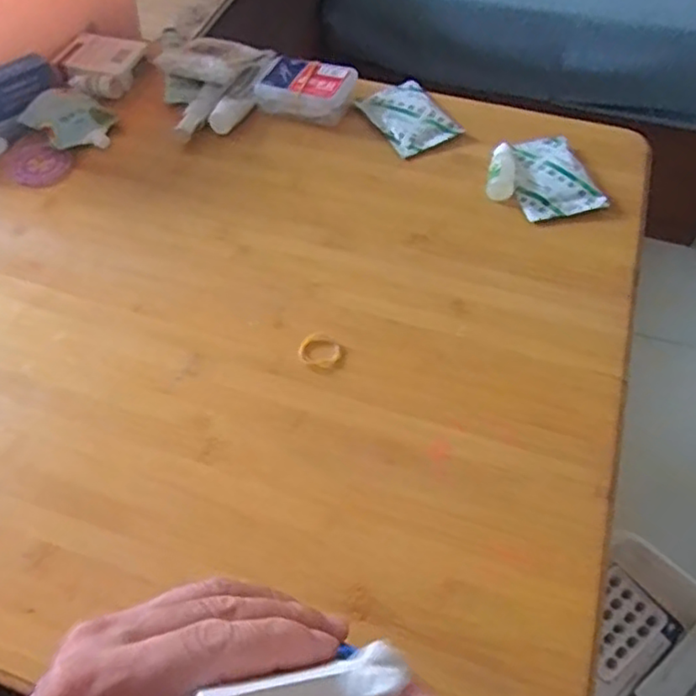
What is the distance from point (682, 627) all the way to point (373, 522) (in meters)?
0.32

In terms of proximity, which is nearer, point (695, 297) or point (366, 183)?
point (366, 183)

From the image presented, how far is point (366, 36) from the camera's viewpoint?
109.1 centimetres

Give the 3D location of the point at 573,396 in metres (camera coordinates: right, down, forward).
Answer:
(0.153, 0.033, 0.431)

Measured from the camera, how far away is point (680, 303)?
3.920 feet

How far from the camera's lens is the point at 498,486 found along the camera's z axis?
393 mm

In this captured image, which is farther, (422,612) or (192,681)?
(422,612)

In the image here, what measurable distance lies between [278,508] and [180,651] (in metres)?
0.15

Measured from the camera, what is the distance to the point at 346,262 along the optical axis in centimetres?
50.6

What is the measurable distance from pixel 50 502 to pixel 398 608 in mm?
220

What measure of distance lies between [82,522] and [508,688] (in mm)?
258

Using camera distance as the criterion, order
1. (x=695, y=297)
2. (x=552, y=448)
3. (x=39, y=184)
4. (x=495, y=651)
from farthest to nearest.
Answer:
(x=695, y=297) → (x=39, y=184) → (x=552, y=448) → (x=495, y=651)

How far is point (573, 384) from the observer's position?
436 millimetres

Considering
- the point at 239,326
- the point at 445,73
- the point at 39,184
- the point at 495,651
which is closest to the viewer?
the point at 495,651

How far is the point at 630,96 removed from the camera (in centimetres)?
103.1

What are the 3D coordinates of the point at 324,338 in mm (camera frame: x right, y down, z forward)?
(-17, -7, 459)

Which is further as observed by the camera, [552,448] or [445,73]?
[445,73]

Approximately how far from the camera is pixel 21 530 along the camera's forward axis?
0.38m

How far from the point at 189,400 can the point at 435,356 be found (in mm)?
173

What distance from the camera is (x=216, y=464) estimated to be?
1.320 ft

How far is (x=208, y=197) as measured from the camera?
1.826ft

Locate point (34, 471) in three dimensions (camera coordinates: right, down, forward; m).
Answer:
(-0.200, 0.079, 0.407)

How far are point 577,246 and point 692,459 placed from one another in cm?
71.9
